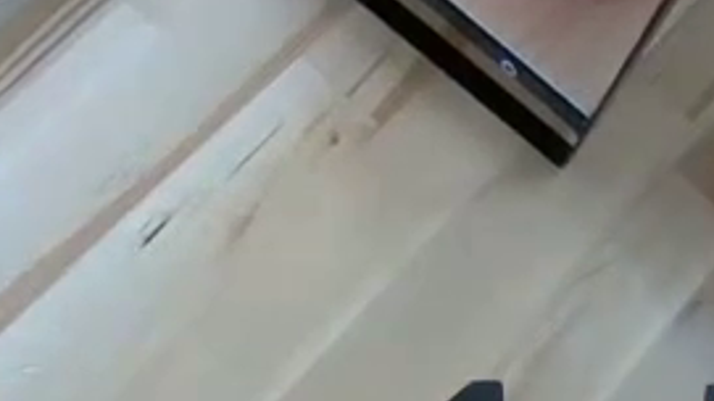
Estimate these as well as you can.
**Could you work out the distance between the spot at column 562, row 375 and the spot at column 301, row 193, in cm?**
12.3 centimeters

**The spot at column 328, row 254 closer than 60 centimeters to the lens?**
yep

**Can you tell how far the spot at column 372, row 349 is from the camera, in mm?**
323 millimeters

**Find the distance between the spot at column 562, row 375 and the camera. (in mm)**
316 millimeters

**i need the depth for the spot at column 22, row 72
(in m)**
0.363 meters

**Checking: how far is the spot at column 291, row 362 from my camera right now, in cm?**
32.4 centimeters

